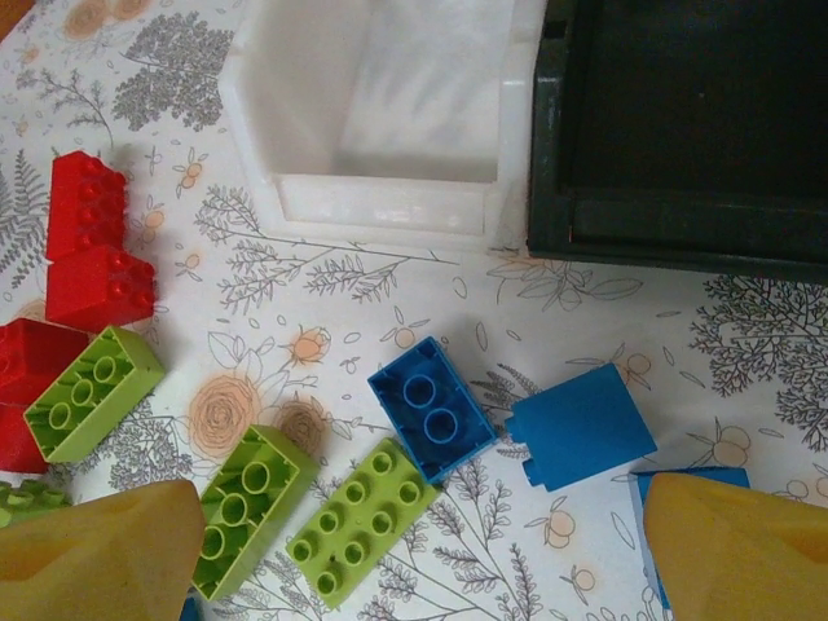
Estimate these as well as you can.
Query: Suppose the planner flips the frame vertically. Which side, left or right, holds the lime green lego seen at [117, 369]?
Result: Left.
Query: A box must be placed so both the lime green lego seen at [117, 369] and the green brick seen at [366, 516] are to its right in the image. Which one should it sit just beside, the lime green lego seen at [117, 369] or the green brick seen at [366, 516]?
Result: The lime green lego.
